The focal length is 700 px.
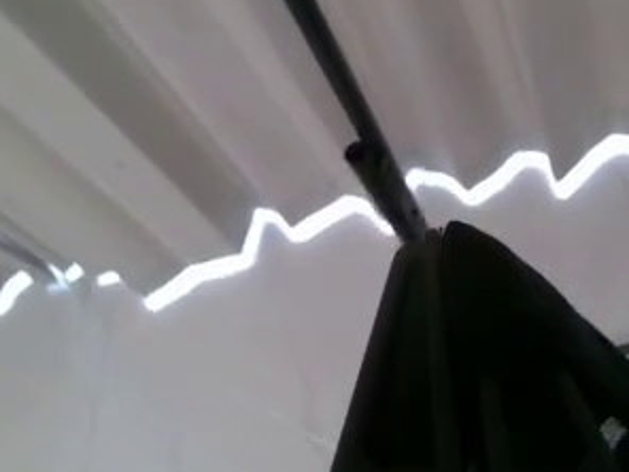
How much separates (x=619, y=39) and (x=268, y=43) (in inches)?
23.28

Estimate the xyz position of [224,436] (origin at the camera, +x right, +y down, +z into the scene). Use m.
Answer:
(-0.175, 0.402, 1.386)

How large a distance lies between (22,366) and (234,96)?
914 millimetres

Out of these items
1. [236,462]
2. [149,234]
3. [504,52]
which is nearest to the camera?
[504,52]

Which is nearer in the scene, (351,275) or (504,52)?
(504,52)

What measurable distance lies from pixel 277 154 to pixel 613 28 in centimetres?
65.0

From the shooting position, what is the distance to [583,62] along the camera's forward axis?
3.899 ft

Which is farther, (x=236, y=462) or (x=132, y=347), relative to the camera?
(x=132, y=347)

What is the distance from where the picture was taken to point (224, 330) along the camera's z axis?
4.983 feet

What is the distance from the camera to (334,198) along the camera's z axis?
1484 millimetres

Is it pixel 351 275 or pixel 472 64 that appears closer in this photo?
pixel 472 64

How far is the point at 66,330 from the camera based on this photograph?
5.611 feet

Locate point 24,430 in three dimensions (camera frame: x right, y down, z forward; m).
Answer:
(-0.648, 0.442, 1.613)

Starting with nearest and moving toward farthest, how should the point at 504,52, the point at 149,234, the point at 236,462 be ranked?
the point at 504,52 < the point at 236,462 < the point at 149,234

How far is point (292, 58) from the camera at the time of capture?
117.9cm

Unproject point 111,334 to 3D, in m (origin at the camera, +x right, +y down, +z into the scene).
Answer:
(-0.462, 0.232, 1.648)

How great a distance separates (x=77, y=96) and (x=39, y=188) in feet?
0.924

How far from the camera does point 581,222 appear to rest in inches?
50.97

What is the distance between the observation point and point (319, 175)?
1.428 m

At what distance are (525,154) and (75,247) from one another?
3.265 feet

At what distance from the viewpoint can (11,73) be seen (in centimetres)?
118.9

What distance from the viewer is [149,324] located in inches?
63.54

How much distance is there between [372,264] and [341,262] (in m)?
0.076
